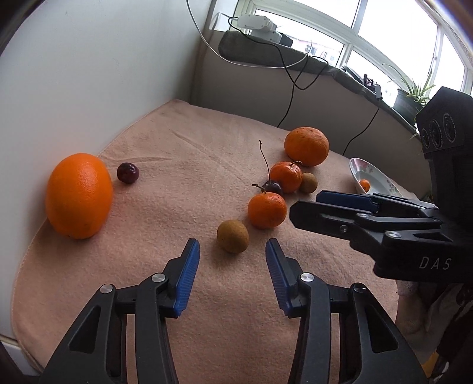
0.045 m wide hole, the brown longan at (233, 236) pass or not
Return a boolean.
True
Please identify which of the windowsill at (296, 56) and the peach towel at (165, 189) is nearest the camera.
peach towel
